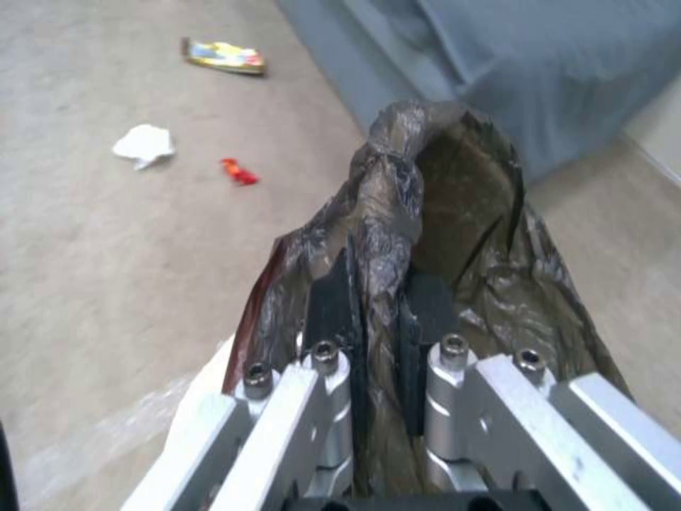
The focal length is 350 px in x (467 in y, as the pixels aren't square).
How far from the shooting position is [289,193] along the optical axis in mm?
659

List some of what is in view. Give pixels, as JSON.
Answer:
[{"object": "trash bin", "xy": [461, 213]}]

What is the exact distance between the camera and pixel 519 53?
0.477 meters

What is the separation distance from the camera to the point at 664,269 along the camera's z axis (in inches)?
31.05

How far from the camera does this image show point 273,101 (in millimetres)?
788

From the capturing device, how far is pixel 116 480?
387mm

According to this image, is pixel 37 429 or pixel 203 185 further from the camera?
pixel 203 185

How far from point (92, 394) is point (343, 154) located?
0.539m

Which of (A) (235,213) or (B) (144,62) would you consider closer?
(A) (235,213)

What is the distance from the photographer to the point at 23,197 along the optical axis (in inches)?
21.23

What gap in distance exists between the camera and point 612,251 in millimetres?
781

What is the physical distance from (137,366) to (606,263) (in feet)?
2.962

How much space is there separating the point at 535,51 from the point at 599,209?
51.8 centimetres

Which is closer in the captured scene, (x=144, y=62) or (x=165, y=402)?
(x=165, y=402)

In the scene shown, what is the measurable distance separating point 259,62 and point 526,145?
58.8 centimetres

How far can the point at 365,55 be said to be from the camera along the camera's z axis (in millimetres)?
693

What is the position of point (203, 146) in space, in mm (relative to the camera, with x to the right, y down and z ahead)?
(-265, -164, 675)

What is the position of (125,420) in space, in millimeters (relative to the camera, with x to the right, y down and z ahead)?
(-258, 145, 417)
